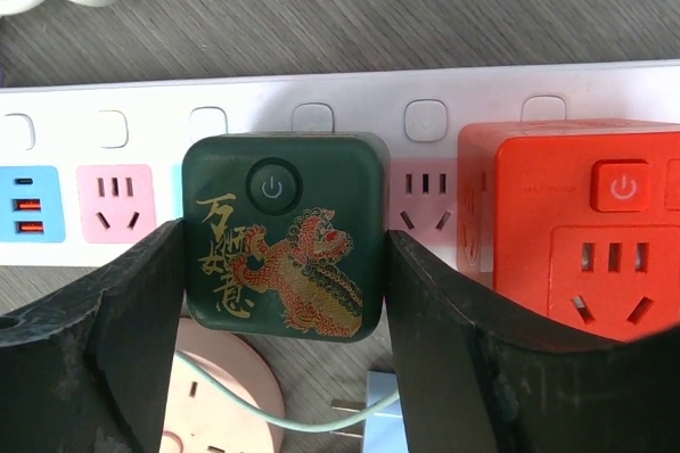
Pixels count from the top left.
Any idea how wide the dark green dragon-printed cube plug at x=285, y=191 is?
5.3 centimeters
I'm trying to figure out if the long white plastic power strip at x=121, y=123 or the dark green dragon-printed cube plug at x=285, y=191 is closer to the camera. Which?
the dark green dragon-printed cube plug
